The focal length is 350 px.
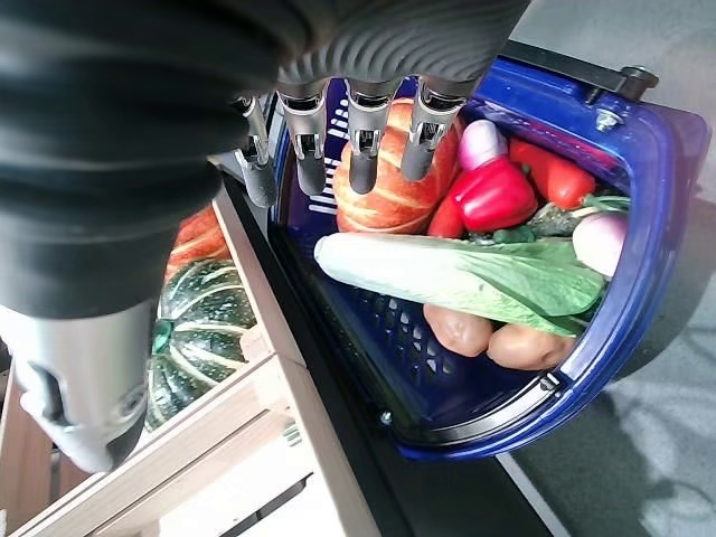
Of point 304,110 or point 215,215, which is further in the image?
point 215,215

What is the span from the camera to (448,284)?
40.2 centimetres

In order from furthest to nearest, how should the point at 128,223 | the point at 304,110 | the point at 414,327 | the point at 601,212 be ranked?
the point at 414,327 → the point at 601,212 → the point at 304,110 → the point at 128,223

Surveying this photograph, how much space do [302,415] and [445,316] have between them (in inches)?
8.25

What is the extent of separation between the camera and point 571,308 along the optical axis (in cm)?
34.5

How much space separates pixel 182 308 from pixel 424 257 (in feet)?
0.963

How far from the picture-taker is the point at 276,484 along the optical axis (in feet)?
1.457

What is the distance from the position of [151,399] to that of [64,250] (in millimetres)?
393

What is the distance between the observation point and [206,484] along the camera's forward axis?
460mm

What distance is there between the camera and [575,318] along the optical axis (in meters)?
0.350

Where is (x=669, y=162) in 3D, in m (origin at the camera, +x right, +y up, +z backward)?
(0.205, 0.077, -0.219)

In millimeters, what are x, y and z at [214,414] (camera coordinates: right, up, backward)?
(-127, -129, -355)

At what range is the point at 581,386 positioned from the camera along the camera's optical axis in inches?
10.01

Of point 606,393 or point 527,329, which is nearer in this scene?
point 527,329

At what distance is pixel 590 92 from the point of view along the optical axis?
0.239 m

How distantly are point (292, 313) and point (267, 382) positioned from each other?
0.094 meters

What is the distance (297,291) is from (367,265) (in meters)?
0.097

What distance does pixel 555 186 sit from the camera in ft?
1.245

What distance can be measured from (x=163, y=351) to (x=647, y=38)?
854mm

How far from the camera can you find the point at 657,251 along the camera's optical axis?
0.226 metres

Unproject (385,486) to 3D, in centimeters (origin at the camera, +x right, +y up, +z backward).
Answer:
(3.8, -17.2, -30.3)

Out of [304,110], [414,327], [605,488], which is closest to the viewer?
[304,110]

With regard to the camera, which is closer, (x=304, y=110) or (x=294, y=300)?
(x=304, y=110)
